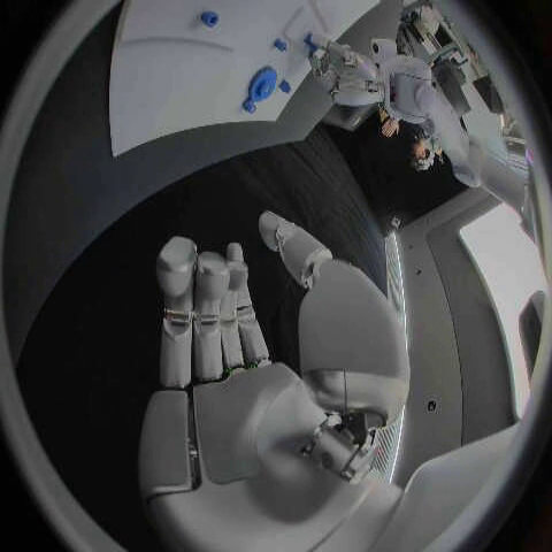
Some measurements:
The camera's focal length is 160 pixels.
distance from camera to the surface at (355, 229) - 1.7 m.
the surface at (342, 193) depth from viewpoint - 1.7 m.
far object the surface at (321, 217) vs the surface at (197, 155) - The surface at (321, 217).
